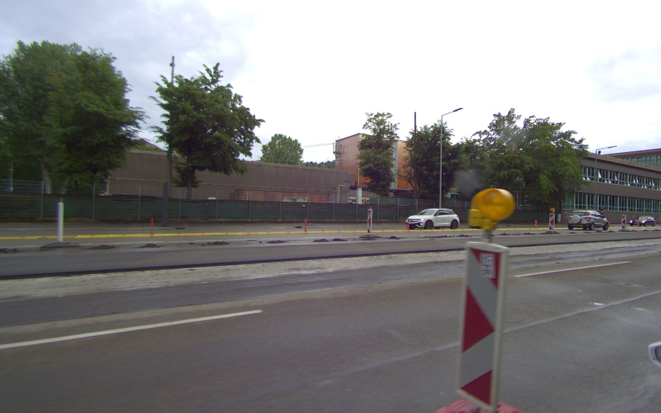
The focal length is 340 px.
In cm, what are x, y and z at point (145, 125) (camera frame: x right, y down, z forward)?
(-1285, -540, 2395)

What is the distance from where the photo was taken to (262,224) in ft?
75.5

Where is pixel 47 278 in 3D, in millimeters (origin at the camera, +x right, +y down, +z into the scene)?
(-5476, 1347, 6666)

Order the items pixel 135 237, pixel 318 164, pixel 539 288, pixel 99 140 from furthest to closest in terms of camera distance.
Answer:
pixel 318 164 > pixel 99 140 > pixel 135 237 > pixel 539 288

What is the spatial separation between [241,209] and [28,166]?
3262 inches

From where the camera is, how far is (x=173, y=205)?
79.1 ft

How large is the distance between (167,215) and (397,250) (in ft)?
60.4

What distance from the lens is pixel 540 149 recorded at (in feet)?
139

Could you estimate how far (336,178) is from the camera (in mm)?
54155

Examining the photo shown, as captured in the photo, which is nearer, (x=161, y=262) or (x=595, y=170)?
(x=161, y=262)

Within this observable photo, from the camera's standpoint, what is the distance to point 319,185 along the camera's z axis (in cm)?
5261

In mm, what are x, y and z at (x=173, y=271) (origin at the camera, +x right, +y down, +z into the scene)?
(-3475, 1376, 7610)

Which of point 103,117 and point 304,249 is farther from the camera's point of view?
point 103,117

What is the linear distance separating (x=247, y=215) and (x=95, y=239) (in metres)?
14.7

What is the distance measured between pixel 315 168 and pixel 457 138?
2116 centimetres

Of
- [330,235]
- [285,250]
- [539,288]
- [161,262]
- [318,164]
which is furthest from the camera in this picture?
[318,164]

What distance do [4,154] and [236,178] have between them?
166ft

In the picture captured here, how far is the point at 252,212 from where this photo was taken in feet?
88.4

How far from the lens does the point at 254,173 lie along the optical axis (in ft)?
156

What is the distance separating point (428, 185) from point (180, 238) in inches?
1136

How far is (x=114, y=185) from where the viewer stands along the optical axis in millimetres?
39378

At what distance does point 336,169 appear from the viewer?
178 ft
